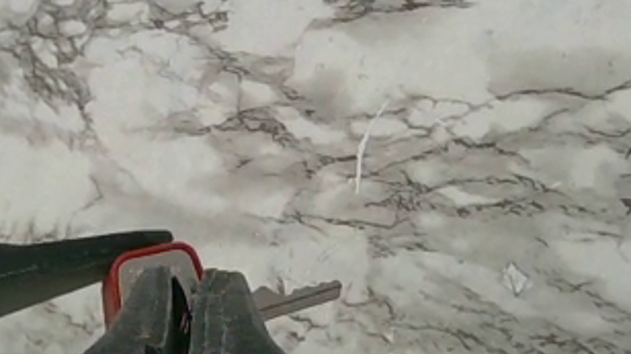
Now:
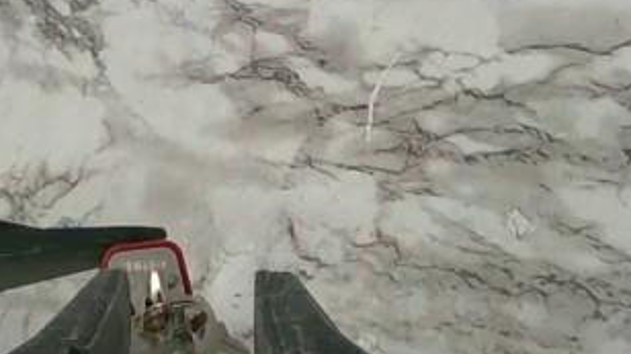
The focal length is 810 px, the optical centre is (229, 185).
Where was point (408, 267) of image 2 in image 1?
[402, 327]
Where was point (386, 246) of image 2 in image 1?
[378, 305]
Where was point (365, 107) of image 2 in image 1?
[354, 158]
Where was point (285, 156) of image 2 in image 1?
[274, 211]
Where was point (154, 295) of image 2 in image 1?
moved
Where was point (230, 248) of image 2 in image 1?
hidden
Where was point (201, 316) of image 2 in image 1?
moved
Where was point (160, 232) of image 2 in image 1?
moved
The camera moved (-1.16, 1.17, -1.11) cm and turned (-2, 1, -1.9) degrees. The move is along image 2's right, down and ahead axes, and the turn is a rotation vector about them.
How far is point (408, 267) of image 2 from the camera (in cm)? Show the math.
In image 1: (402, 327)
Lens distortion: small
Corrected for the turn = (402, 327) rotated by (2, -1, 1.9) degrees = (382, 303)
Shift in y = 303 − 267 = 36 px
Pixels from centre = 303 − 185 = 118 px
Depth = (focal length × move down − pixels from centre × move ahead) / shift = (810 × 1.17 − 118 × (-1.11)) / 36 = (947.7 − (-130.98)) / 36 = 1078.68 / 36 = 30.0 cm
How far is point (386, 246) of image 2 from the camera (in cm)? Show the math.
In image 1: (378, 305)
Lens distortion: small
Corrected for the turn = (378, 305) rotated by (2, -1, 1.9) degrees = (359, 281)
Shift in y = 281 − 246 = 35 px
Pixels from centre = 281 − 185 = 96 px
Depth = (focal length × move down − pixels from centre × move ahead) / shift = (810 × 1.17 − 96 × (-1.11)) / 35 = (947.7 − (-106.56)) / 35 = 1054.26 / 35 = 30.1 cm
